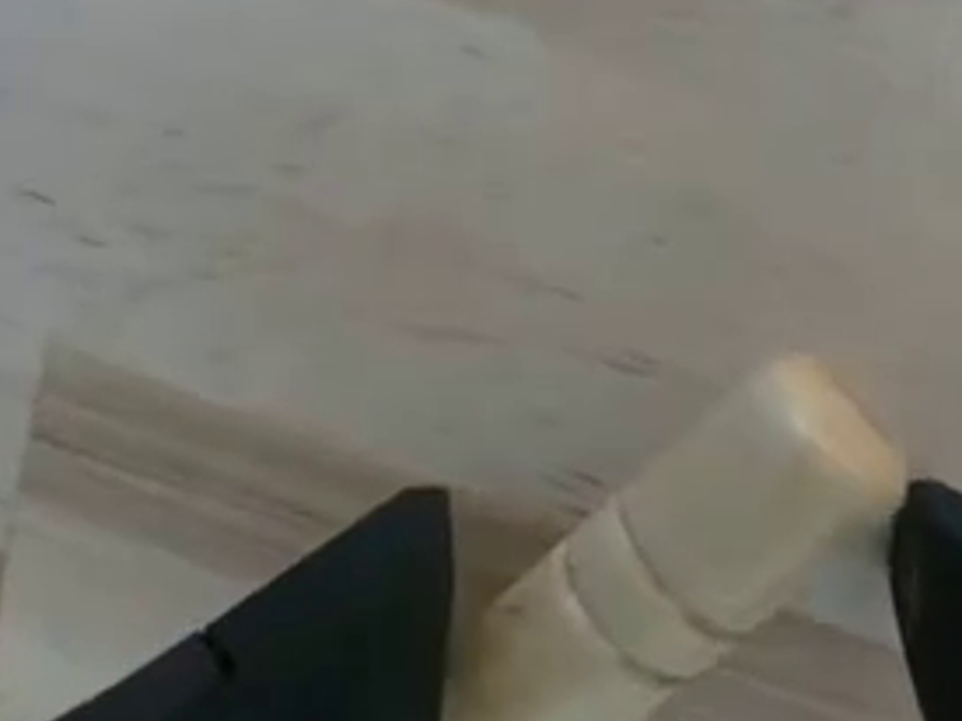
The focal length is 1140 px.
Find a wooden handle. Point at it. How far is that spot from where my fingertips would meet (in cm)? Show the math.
Where the fingertips would meet: pixel (698, 545), depth ≈ 10.9 cm
Wooden handle: pixel (680, 565), depth ≈ 10.1 cm
Forward = object depth - fingertip depth = 10.1 - 10.9 = -0.8 cm
Right of the fingertips ≈ -0.2 cm
Down from the fingertips ≈ 0.1 cm
Straight-line distance = sqrt(forward^2 + right^2 + down^2) = sqrt((-0.8)^2 + (-0.2)^2 + 0.1^2) = 0.8 cm
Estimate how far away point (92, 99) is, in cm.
10.3
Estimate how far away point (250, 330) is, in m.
0.109
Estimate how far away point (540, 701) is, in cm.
10.2
